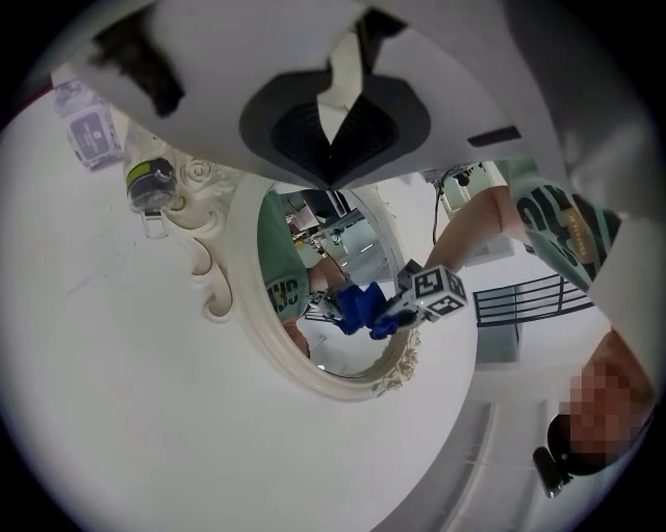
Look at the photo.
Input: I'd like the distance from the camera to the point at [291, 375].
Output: 0.209 m
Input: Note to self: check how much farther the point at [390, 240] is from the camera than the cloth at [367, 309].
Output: 0.184 m
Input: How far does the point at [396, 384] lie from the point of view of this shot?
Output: 0.339 m
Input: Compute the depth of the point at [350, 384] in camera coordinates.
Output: 0.271 m
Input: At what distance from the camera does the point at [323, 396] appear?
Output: 0.232 m
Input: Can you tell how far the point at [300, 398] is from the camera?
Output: 0.220 m
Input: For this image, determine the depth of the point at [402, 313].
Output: 0.326 m
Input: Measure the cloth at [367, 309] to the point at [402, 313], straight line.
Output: 0.078 m
